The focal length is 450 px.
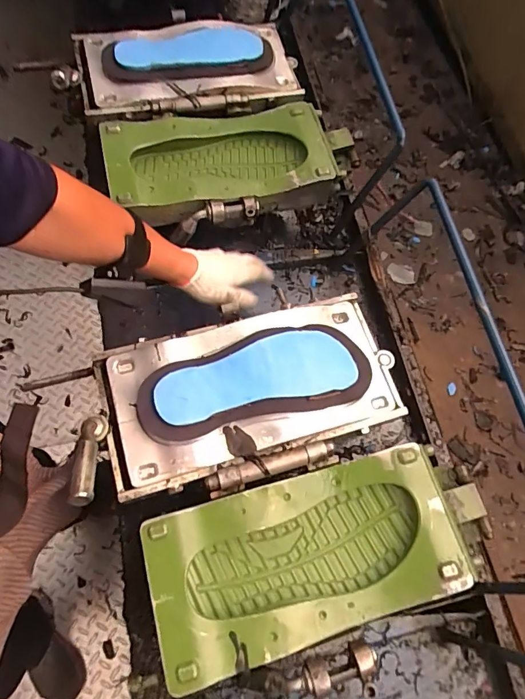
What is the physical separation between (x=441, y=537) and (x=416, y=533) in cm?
2.9

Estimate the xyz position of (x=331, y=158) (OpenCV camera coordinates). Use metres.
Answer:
(0.121, -0.336, 0.795)

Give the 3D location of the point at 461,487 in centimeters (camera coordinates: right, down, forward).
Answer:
(25.2, 17.5, 57.4)

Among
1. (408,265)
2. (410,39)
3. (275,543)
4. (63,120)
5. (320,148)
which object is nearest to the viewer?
(275,543)

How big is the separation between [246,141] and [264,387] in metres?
0.51

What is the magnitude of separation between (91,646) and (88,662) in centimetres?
3.6

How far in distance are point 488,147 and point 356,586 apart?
1.25m

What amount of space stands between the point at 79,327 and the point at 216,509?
50.21 inches

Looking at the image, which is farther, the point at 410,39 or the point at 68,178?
the point at 410,39

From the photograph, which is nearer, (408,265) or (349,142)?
(349,142)

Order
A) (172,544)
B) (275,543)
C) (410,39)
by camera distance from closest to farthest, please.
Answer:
(172,544) < (275,543) < (410,39)

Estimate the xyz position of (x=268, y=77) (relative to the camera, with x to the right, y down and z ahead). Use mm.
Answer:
(11, -514, 855)

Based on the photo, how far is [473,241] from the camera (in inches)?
42.66

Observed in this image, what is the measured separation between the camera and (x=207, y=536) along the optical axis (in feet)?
1.72

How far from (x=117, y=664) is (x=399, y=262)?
127.7 cm

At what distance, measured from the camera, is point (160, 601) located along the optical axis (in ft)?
1.59

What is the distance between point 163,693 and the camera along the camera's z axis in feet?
1.91

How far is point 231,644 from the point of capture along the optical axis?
48.1 cm

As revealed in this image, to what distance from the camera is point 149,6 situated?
3.449 feet

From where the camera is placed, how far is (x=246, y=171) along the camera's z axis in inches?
32.34

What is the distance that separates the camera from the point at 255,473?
0.54m

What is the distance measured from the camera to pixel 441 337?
92.0 cm

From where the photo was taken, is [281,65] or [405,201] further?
[281,65]
